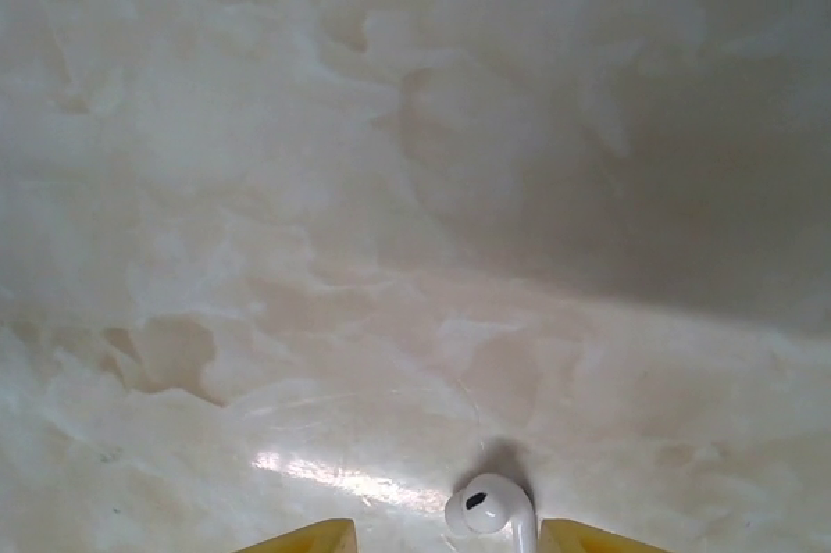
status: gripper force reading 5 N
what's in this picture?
a white wireless earbud lies on a shiny cream marbled surface, close to two yellow gripper fingers at the bottom edge.
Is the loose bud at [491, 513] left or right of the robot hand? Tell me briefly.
Easy: right.
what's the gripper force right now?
the gripper force is reading 5 N.
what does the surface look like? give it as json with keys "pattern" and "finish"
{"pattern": "cream and beige marble", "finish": "shiny"}
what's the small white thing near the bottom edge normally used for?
it's a wireless earbud, normally used for listening to music or taking calls.
